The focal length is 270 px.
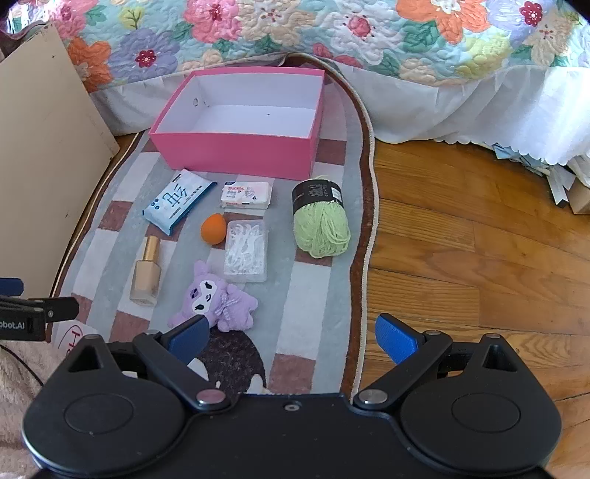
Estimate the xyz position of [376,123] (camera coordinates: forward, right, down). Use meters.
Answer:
(0.486, 0.170, -0.263)

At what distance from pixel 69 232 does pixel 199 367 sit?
0.40 metres

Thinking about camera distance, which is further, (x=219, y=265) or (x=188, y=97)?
(x=188, y=97)

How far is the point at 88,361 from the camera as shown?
67 mm

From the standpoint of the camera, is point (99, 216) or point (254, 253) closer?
point (254, 253)

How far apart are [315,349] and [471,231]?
35.2 cm

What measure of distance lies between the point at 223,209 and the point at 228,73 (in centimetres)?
29.8

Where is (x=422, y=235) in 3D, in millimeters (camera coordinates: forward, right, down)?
(425, 220, -33)

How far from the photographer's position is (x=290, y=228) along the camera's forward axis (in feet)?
1.41

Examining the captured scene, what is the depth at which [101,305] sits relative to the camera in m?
0.38

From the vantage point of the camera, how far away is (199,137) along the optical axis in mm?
392

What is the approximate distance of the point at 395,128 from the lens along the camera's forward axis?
0.48m

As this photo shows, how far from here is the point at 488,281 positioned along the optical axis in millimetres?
386

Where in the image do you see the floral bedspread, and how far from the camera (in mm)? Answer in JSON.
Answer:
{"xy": [295, 33], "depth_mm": 379}

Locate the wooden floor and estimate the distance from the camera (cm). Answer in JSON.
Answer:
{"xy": [479, 257], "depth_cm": 40.5}

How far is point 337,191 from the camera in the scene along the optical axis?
0.38 meters

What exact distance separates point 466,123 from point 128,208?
0.71 metres

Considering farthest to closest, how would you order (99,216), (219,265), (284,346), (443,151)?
(443,151), (99,216), (219,265), (284,346)

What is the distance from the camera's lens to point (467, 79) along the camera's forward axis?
31.9 cm
